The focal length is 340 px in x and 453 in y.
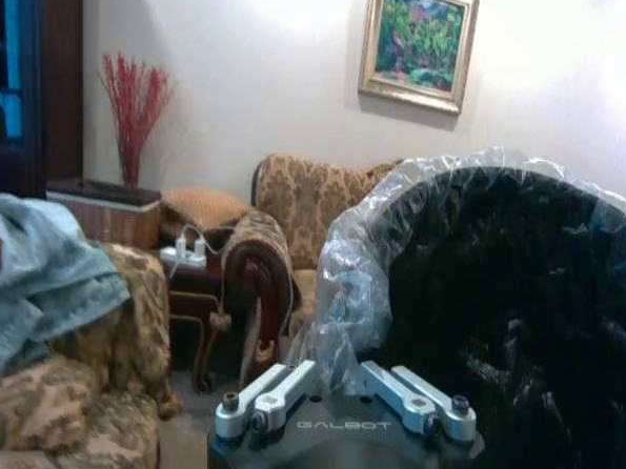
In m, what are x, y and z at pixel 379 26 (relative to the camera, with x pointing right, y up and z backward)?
(0.467, 1.097, -2.407)

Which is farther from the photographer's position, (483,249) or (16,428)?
(16,428)

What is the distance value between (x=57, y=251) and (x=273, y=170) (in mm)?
1393

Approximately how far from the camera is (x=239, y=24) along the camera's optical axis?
7.495 ft

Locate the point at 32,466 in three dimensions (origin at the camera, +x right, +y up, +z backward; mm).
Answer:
(-561, -348, -675)

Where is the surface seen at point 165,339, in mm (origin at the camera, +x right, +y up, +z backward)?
(-473, -252, -1090)

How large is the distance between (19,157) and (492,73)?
10.171 ft

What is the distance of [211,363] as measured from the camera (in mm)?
1735

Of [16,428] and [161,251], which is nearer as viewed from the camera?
[16,428]

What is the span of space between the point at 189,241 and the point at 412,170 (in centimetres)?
163.8

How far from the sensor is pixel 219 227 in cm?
186.3

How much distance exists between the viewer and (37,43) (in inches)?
70.39

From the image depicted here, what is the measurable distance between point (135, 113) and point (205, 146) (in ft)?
1.47

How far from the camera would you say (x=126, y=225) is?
158.4cm

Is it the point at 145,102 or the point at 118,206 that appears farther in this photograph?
the point at 145,102

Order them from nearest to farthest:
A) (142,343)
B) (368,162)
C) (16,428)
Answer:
(16,428), (142,343), (368,162)

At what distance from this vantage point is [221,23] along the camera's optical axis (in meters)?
2.27

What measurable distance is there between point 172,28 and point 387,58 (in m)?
1.47

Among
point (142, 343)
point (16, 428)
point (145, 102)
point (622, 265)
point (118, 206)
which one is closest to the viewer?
point (622, 265)

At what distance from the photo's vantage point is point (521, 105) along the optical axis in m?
2.65

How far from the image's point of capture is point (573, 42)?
263.7cm

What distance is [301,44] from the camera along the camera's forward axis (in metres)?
2.36

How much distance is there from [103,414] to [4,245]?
0.37 metres
